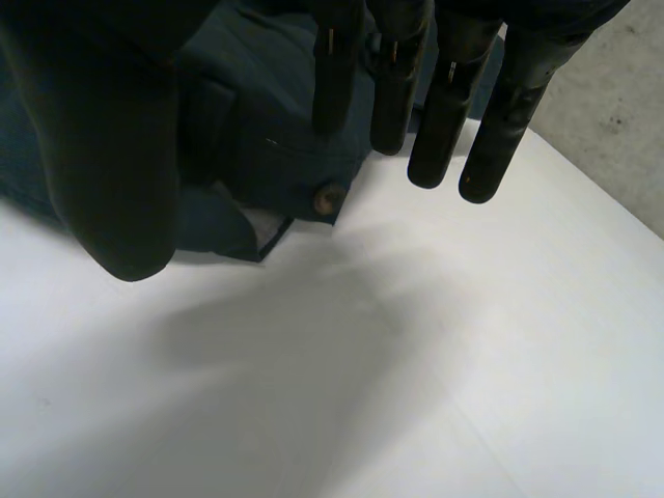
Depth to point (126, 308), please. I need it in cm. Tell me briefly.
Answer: Point (126, 308) sits 29.8 cm from the camera.
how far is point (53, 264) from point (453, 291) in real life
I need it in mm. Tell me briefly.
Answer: The Euclidean distance from point (453, 291) to point (53, 264) measures 343 mm.
